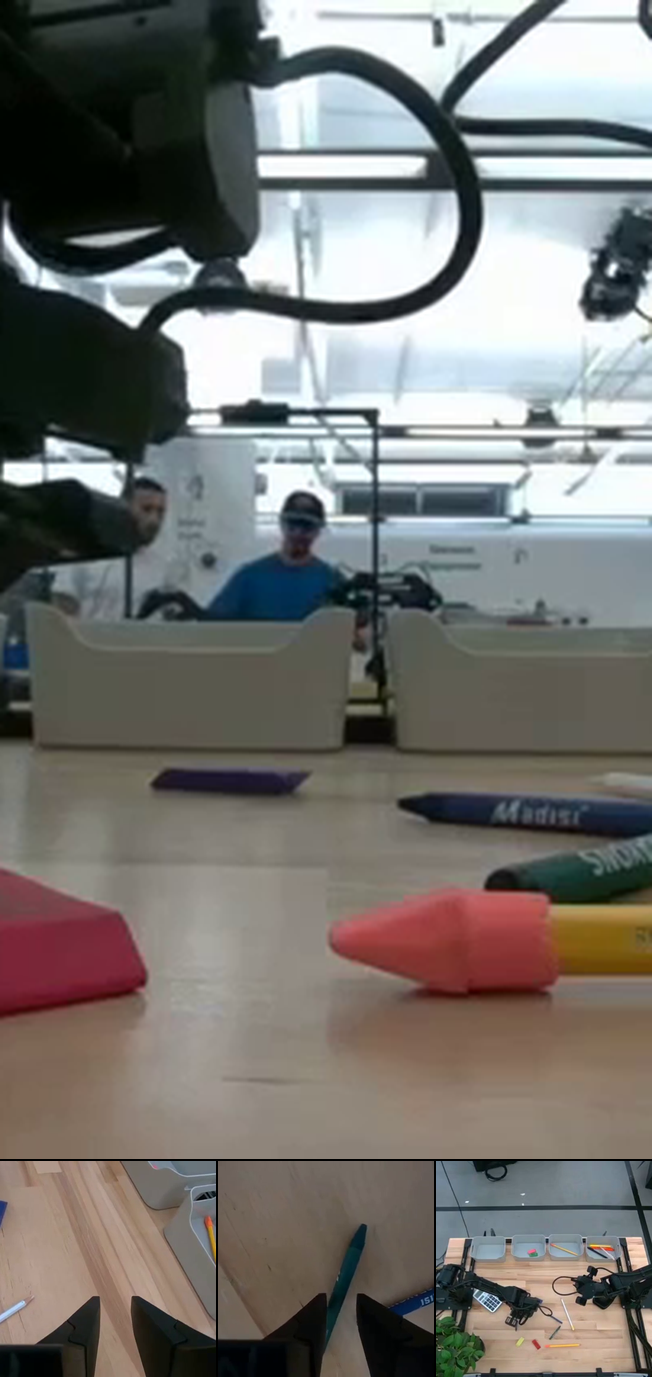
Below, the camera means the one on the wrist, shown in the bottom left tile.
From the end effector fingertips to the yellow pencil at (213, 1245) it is 30.2 cm.
